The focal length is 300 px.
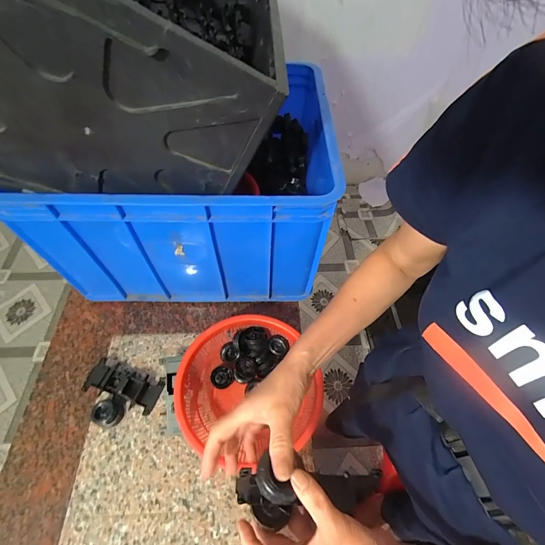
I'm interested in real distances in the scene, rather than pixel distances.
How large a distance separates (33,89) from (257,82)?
265 millimetres

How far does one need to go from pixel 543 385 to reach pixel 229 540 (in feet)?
1.828

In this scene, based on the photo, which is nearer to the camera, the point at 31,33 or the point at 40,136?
the point at 31,33

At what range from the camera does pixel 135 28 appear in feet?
0.987

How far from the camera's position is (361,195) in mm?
1804

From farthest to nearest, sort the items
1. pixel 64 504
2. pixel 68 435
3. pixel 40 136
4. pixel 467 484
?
pixel 68 435 → pixel 64 504 → pixel 40 136 → pixel 467 484

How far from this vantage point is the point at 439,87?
1.474m

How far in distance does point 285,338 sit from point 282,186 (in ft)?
1.221

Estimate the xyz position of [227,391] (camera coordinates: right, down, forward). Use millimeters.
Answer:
(-96, 255, 634)

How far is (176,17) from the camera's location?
43.1cm

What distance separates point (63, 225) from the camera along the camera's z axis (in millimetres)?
498

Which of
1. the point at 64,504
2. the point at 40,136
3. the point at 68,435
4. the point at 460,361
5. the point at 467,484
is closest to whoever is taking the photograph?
the point at 460,361

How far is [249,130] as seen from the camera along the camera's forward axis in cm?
40.5

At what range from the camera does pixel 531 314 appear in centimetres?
18.1

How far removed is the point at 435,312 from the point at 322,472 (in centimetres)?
106.0

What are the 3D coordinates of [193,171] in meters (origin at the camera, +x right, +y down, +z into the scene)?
(-0.122, -0.156, 0.458)

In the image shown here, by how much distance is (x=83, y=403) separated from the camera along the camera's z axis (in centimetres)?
61.4

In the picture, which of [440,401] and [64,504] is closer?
[440,401]

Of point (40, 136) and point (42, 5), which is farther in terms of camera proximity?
point (40, 136)

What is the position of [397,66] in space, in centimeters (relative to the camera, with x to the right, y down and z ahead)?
(58.0, -95.4, 137.1)

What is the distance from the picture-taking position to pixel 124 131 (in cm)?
39.3

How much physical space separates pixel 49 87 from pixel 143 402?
0.553m

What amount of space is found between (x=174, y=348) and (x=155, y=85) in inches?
20.58
